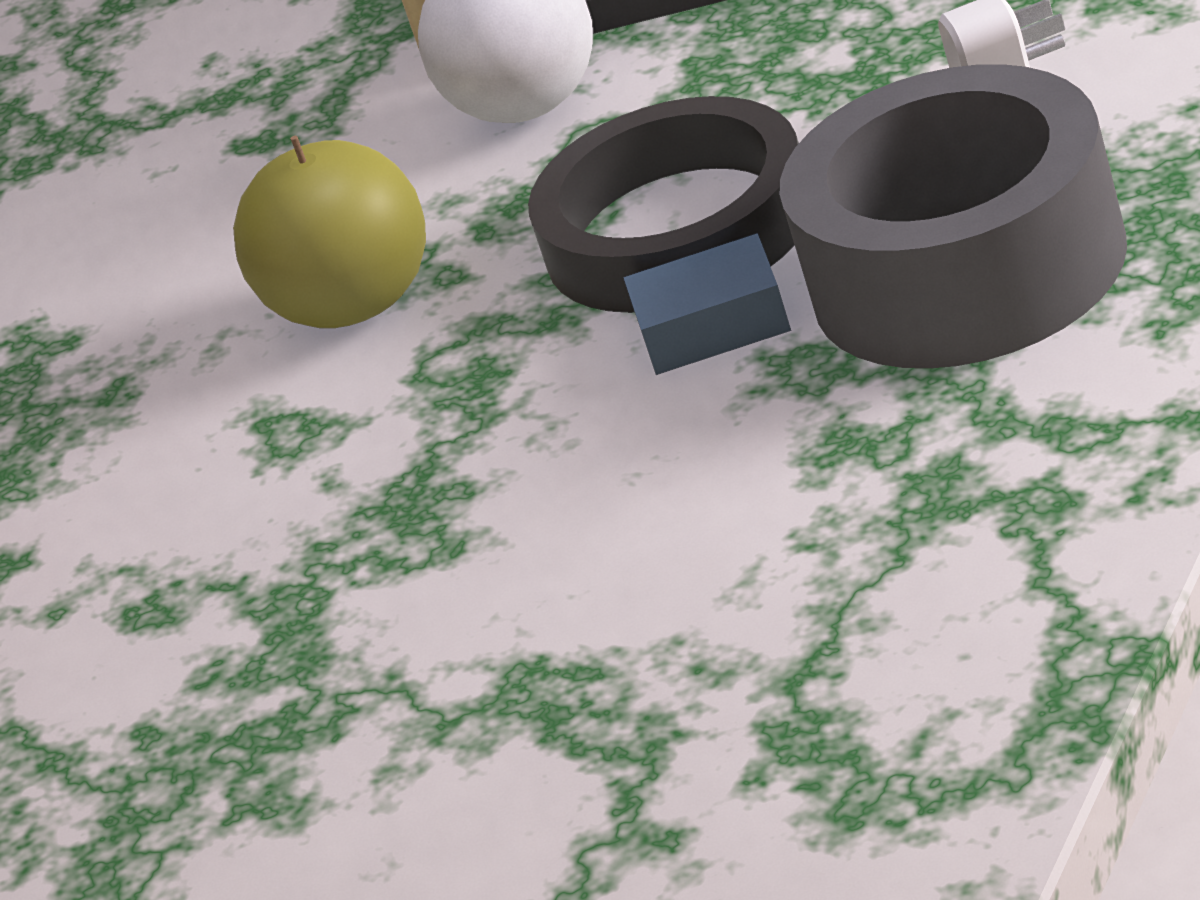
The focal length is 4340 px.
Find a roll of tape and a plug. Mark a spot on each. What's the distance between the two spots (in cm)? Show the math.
Roll of tape: pixel (646, 160), depth ~ 156.9 cm
Plug: pixel (999, 33), depth ~ 152.7 cm
Difference in the image plane ~ 13.1 cm
Depth difference = 156.9 - 152.7 = 4.2 cm
Distance = sqrt(difference in the image plane**2 + depth difference**2) = sqrt(13.1**2 + 4.2**2) = 13.8 cm
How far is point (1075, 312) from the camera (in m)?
1.43
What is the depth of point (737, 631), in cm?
134.7
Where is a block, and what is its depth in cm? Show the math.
Location: (707, 304)
Edges: (640, 326), (775, 281)
Apparent size = sqrt((775 - 640)**2 + (326 - 281)**2) = 142 px
Actual size ~ 4.8 cm
Distance from the camera = focal length * actual size / apparent size = 4340 * 4.8 / 142 = 146.7 cm
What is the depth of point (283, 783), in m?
1.35
